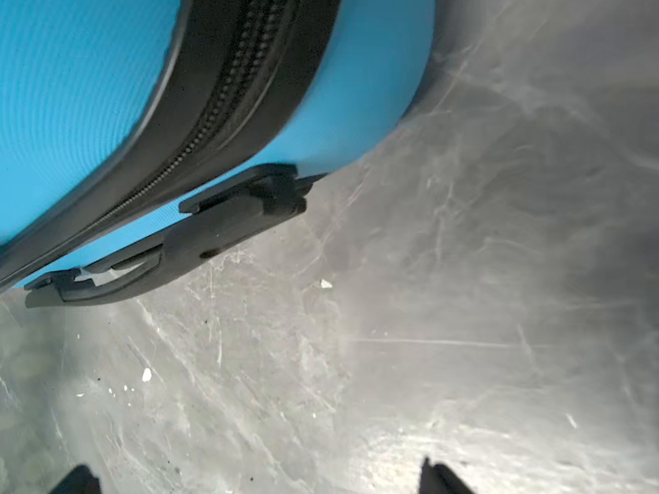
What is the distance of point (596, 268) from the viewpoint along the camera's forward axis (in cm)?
14.3

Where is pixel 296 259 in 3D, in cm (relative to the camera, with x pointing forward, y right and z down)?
(20.7, -1.7, 0.6)

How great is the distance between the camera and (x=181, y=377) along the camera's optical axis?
0.856ft

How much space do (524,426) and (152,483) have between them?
0.833 feet

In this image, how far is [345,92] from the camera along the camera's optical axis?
0.119m

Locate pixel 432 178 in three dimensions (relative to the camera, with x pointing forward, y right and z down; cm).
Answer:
(16.9, 3.7, -2.4)

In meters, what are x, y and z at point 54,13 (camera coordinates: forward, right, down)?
(0.058, -0.043, -0.034)

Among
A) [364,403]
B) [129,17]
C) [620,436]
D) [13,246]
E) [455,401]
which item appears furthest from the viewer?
[364,403]

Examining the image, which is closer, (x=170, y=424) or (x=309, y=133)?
(x=309, y=133)

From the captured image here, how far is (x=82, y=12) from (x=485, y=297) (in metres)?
0.145

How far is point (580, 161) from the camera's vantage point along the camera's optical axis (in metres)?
0.145

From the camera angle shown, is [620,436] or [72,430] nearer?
[620,436]

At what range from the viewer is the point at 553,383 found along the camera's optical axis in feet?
0.490

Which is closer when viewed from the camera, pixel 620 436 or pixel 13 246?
pixel 13 246

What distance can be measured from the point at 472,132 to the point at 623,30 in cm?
4.5

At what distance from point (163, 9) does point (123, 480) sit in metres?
0.347

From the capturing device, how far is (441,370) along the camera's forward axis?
0.169m

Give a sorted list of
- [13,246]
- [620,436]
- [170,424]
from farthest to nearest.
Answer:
[170,424] > [620,436] > [13,246]

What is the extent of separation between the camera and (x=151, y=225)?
14.0 cm

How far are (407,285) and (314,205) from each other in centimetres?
5.5

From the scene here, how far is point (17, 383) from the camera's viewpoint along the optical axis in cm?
45.1

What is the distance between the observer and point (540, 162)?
0.151 meters

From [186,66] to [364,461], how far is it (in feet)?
0.554
